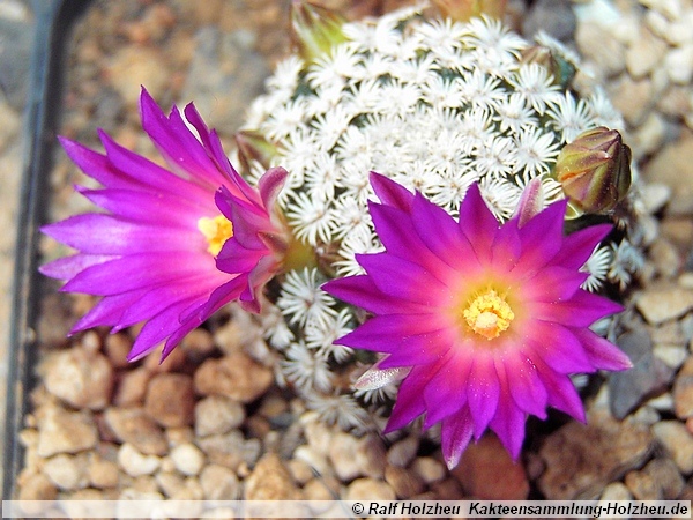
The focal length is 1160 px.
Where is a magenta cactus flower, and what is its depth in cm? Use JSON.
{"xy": [478, 314], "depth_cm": 11.1}
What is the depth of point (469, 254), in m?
0.11
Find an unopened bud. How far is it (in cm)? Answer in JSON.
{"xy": [595, 170], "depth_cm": 11.6}
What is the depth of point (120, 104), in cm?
17.2
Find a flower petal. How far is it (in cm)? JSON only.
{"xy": [370, 296], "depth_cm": 10.9}
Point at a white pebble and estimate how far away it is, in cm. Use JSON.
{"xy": [136, 461], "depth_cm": 14.6}
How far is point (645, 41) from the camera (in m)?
0.17
